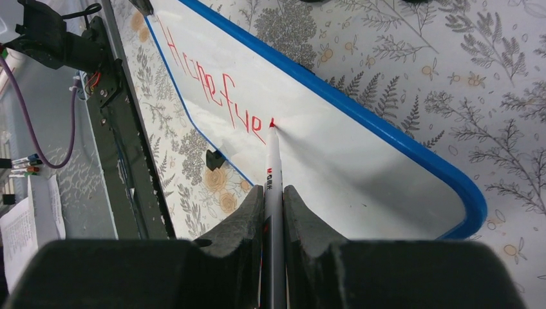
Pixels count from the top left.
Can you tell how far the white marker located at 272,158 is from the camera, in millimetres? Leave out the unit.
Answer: 158
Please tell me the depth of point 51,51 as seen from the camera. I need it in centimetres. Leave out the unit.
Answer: 46.4
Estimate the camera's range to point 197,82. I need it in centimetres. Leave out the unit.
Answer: 26.4
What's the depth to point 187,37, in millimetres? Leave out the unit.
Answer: 212
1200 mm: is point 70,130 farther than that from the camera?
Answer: No.
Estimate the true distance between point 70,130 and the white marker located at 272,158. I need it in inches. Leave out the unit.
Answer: 25.4
